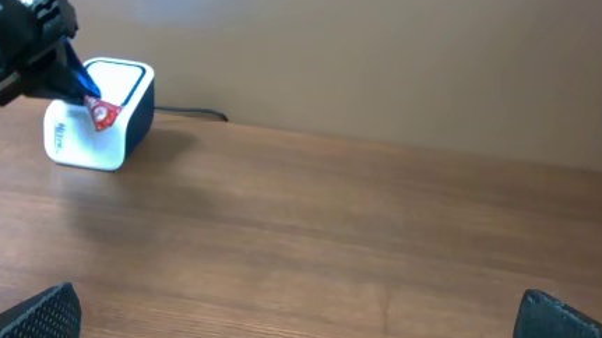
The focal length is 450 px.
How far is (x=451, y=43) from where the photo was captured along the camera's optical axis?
565 mm

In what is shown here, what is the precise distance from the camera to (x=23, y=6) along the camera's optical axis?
0.343 metres

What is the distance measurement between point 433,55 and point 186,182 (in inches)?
13.55

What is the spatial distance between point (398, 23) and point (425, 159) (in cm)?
18.0

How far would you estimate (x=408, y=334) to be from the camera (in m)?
0.336

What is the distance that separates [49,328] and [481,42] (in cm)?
58.0

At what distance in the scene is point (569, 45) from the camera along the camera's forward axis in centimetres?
55.4

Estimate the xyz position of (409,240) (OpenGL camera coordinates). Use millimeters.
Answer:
(104, -69, -440)

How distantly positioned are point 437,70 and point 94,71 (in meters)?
0.421

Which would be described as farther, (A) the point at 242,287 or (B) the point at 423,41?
(B) the point at 423,41

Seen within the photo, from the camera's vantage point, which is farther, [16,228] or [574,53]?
[574,53]

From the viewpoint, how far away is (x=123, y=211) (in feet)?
1.404

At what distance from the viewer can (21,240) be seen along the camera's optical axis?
375mm

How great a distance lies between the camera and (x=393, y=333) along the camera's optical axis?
13.23 inches

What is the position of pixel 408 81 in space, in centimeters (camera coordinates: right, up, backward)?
(14.2, 11.5, -59.2)

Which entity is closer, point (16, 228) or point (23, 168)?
point (16, 228)

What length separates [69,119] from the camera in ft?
1.523

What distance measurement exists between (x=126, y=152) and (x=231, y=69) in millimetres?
190

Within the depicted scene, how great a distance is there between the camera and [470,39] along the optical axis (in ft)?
1.838

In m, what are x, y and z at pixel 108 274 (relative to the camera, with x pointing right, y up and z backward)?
(-0.150, -0.082, -0.355)

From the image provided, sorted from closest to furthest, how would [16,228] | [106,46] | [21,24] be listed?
1. [21,24]
2. [16,228]
3. [106,46]

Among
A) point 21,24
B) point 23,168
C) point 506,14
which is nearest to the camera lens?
point 21,24

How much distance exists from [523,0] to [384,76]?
0.186 m
